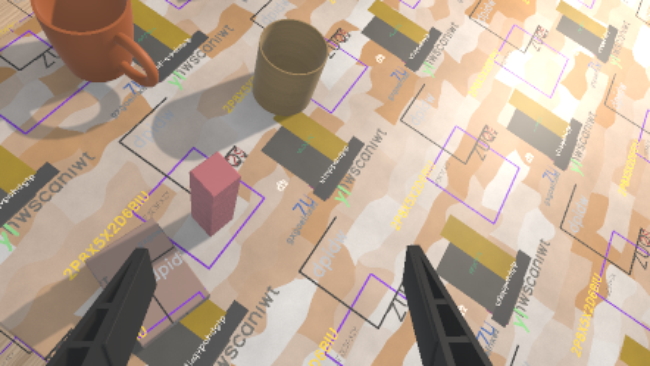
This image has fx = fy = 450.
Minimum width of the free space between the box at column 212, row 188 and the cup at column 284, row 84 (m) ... 0.106 m
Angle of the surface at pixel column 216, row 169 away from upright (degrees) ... 90°
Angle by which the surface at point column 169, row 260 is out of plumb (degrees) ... 90°
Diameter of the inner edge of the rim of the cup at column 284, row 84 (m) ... 0.061 m
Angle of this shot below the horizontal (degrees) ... 63°
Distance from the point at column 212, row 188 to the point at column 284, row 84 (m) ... 0.141 m
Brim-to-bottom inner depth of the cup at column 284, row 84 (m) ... 0.067 m
